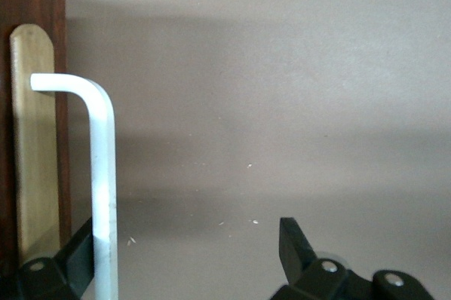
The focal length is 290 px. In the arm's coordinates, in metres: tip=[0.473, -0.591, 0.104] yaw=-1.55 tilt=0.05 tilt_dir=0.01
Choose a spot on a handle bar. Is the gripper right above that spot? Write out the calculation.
Handle bar: pixel (102, 179)
Going straight down, the gripper lands at: (201, 183)
Offset right in the picture ≈ -0.035 m
Offset up in the picture ≈ 0.040 m
Picture right, in the arm's axes = (cos(yaw), sin(yaw)) = (cos(-1.55), sin(-1.55)) = (0.021, -1.000)
Picture up, in the arm's axes = (-sin(yaw), cos(yaw)) = (1.000, 0.021)
Move = offset right × picture right + offset up × picture up = -0.035 × (0.021, -1.000) + 0.040 × (1.000, 0.021) = (0.039, 0.036) m
Target = tip + move = (0.473, -0.591) + (0.039, 0.036) = (0.512, -0.555) m
Length of the move = √(0.039² + 0.036²) = 0.053 m
Lined up (within 0.02 m)? 0.053 ≥ 0.02, so no
